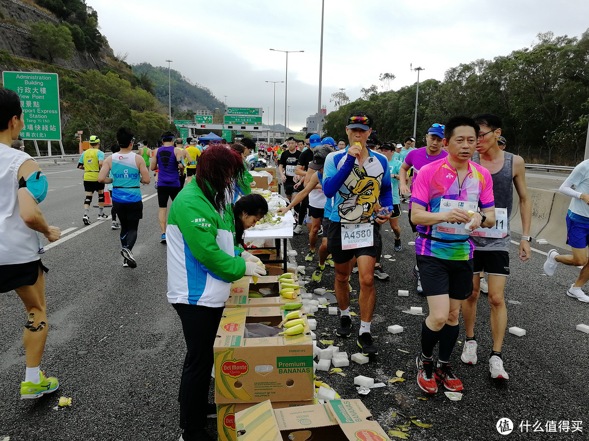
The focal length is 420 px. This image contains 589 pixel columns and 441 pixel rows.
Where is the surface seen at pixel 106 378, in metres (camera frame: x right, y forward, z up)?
(-1.64, 3.67, -1.38)

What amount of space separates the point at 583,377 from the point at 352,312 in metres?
2.39

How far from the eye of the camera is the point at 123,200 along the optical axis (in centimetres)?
691

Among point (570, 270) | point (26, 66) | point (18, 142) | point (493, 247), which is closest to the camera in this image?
point (493, 247)

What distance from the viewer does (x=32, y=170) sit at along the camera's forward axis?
9.82 feet

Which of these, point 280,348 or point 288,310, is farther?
point 288,310

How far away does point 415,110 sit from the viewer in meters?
53.0

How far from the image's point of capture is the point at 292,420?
2098 millimetres

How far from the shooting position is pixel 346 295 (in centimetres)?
457

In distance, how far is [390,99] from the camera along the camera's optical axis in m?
70.4

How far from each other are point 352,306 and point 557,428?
2725 mm

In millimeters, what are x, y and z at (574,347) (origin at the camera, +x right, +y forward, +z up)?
(2882, 4344, -1307)

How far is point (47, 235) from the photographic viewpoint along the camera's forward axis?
3104 millimetres

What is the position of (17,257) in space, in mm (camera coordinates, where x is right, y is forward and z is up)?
(-1977, 3004, -266)

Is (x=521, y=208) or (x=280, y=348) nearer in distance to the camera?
(x=280, y=348)

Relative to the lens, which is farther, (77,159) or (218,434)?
(77,159)

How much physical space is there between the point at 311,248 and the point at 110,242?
4.33 metres

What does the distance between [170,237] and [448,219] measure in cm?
200

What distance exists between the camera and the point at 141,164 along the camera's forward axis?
7234 millimetres

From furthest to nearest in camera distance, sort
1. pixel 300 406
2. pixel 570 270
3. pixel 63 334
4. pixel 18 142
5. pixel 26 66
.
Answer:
pixel 26 66 > pixel 18 142 > pixel 570 270 > pixel 63 334 > pixel 300 406

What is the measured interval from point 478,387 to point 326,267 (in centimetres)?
391

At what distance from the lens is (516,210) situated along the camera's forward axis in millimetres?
11266

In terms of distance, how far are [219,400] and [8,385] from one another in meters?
2.21
